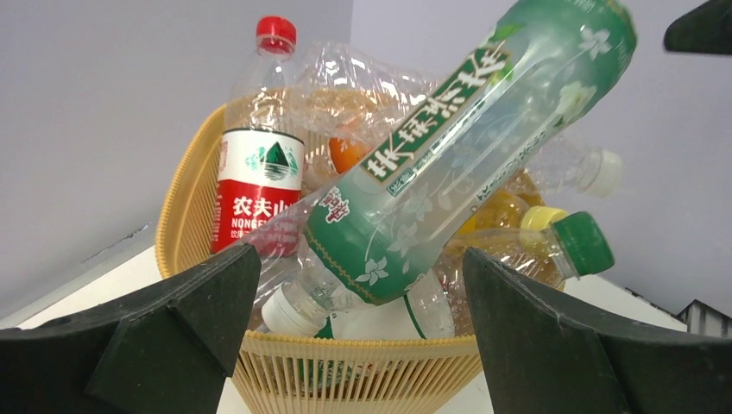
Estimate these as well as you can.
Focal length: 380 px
The bottle at pixel <262, 147>, as compared with the green cap at pixel <577, 232>, is found further to the left in the image.
Considering only the image's vertical axis, the way the green cap at pixel <577, 232> lies from the bottle at pixel <262, 147> is down.
